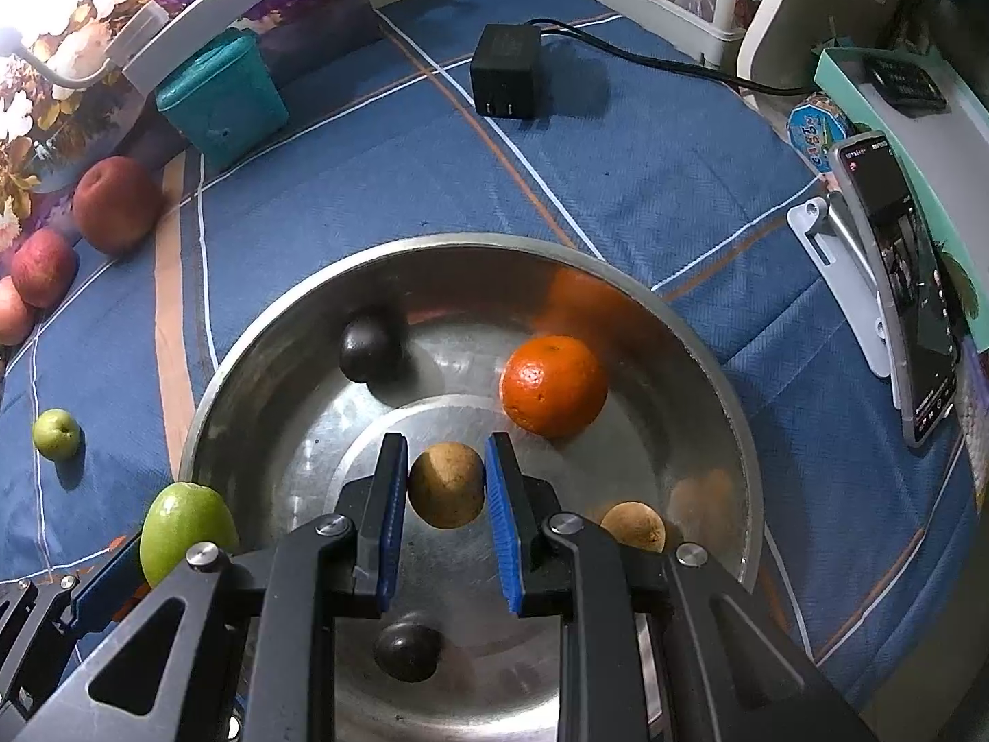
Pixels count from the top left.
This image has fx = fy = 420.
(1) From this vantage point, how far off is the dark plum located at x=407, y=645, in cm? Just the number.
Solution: 12.6
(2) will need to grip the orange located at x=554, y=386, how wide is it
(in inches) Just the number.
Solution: 1.5
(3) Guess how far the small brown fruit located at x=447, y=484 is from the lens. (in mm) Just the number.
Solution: 110
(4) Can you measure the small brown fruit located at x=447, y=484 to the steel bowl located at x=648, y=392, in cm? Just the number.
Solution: 9.2
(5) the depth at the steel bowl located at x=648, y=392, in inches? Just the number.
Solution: 6.0
